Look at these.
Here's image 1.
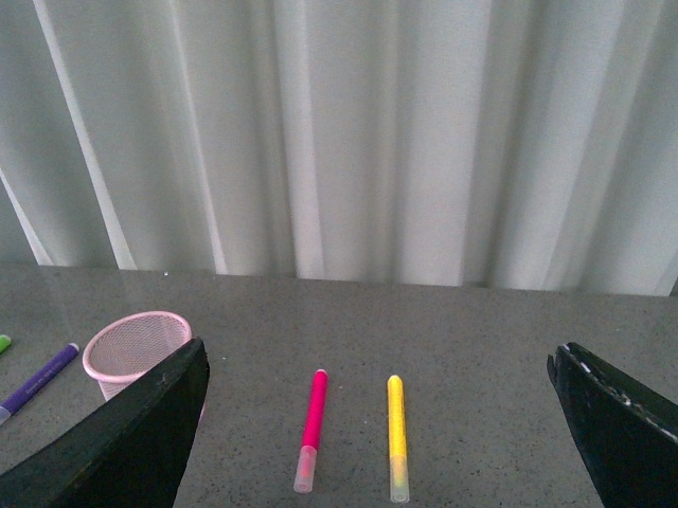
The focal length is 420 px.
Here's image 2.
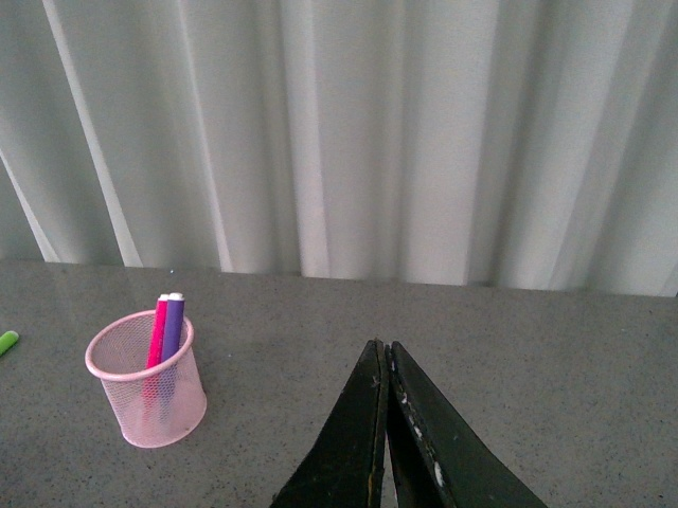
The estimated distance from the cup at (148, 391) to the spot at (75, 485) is 107 mm.
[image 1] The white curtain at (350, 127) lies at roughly 549 mm from the camera.
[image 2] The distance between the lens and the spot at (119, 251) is 709 mm.
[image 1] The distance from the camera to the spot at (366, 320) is 569 mm.
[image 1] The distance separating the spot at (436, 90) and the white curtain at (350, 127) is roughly 116 mm.
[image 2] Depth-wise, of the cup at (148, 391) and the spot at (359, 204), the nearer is the cup at (148, 391).
